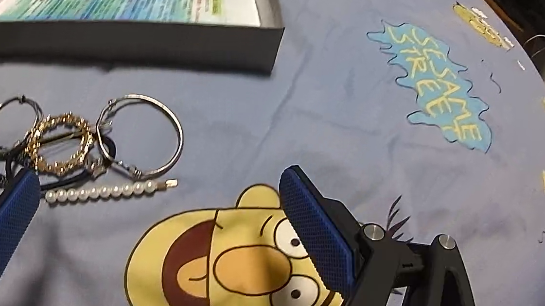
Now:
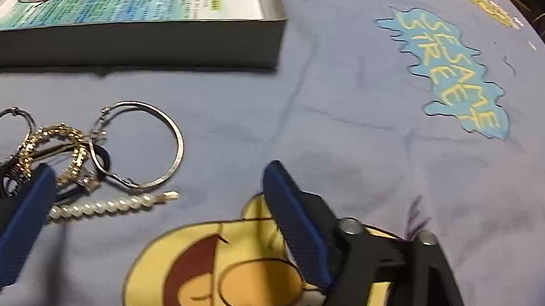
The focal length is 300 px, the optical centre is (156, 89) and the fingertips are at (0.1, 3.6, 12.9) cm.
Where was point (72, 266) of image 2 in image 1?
[77, 247]
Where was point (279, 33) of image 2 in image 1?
[277, 40]
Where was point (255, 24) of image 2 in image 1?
[253, 30]
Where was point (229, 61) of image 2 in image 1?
[227, 63]
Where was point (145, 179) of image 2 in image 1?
[148, 167]
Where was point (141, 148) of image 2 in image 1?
[145, 139]
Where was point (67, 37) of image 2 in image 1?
[73, 32]
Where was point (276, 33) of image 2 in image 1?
[273, 40]
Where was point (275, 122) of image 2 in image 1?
[269, 122]
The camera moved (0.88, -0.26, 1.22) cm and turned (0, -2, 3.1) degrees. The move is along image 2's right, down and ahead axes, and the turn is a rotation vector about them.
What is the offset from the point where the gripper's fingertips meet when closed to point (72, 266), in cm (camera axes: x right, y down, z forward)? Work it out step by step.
In image 1: (77, 247)
Lens distortion: too large to triangulate
Estimated depth: about 11.7 cm
Right of the camera: about -3.9 cm
Down from the camera: about 8.2 cm
Offset = (right, down, depth) - fingertips = (-3.9, 8.2, 11.7) - (0.1, 3.6, 12.9) = (-4.0, 4.6, -1.2) cm
Would the fingertips close on that exact spot? no
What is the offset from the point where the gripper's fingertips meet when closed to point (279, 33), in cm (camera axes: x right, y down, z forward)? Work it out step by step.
In image 1: (277, 40)
Lens distortion: small
With the camera's turn undone = (277, 40) rotated by (0, 2, -3.1) degrees = (286, 32)
Disparity in x = 286 - 279 = 7 px, too small to triangulate
Estimated depth: about 16.2 cm
Right of the camera: about 7.2 cm
Down from the camera: about -3.2 cm
Offset = (right, down, depth) - fingertips = (7.2, -3.2, 16.2) - (0.1, 3.6, 12.9) = (7.1, -6.8, 3.3) cm
Would the fingertips close on that exact spot? no
